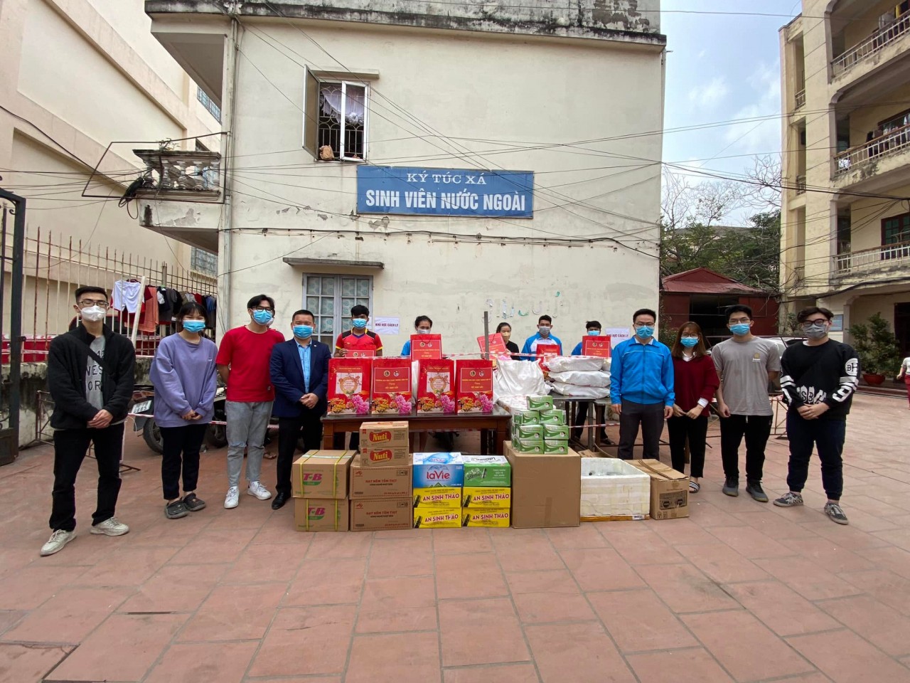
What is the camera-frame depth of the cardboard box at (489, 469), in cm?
347.7
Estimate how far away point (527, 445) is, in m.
3.572
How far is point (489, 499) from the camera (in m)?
3.479
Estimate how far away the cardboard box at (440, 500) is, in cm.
347.5
